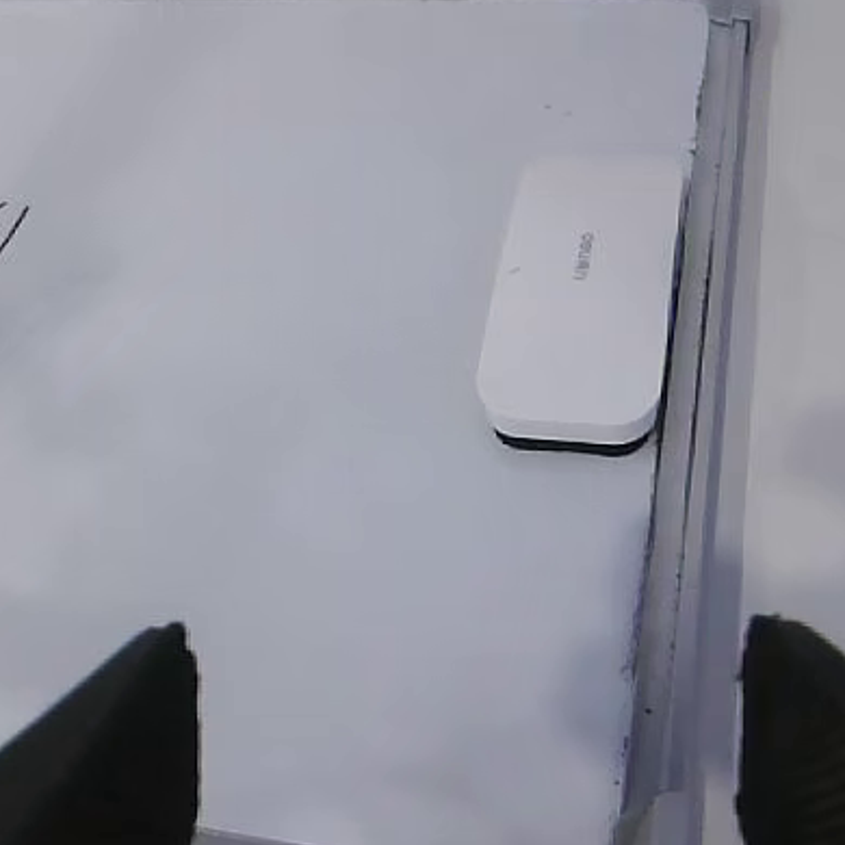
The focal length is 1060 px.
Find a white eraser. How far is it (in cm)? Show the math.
Pixel: (570, 367)
Endpoints: (494, 292), (669, 310)
Size in pixels = √((669 - 494)² + (310 - 292)²) = 176 px
Real size ≈ 6.4 cm
Depth = focal length × real size / size in pixels = 1060 × 6.4 / 176 = 38.5 cm
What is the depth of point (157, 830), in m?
0.100
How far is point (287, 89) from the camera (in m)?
0.507
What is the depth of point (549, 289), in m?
0.388
